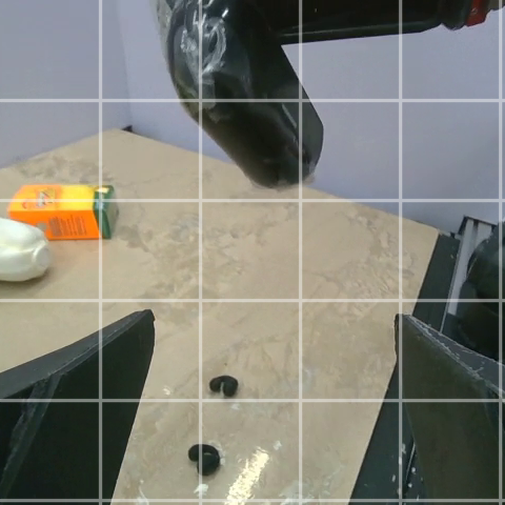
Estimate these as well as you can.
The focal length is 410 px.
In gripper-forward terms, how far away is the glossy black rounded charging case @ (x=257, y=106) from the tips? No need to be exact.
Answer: 2 cm.
